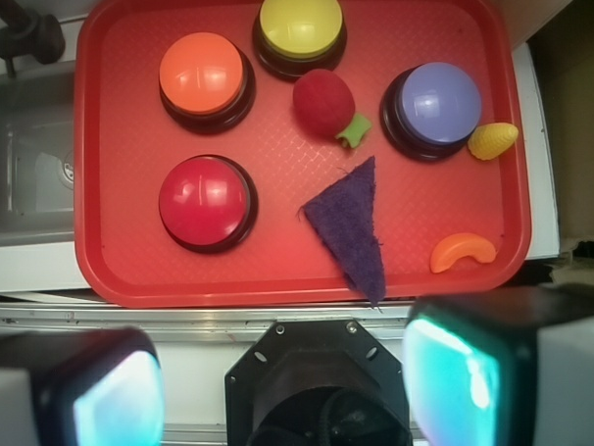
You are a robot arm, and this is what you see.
For this photo, is the red plush strawberry at column 323, row 102 or point column 479, row 45 closer to the camera?
Answer: The red plush strawberry at column 323, row 102.
For this photo, is point column 273, row 437 or the red tray at column 107, row 272 closer to the camera?
Answer: Point column 273, row 437.
Range to the purple button at column 437, row 107 in m? A rough figure will do.
Answer: 0.27 m.
how far away is point column 555, row 13 from the camera in this shot
Measure in m. A rough figure will do.
Answer: 0.25 m.
I need the actual distance from the red plush strawberry at column 323, row 102 to the purple button at column 437, row 107, not the on-screen one. Measure in m. A rough figure will do.
Answer: 0.10 m.
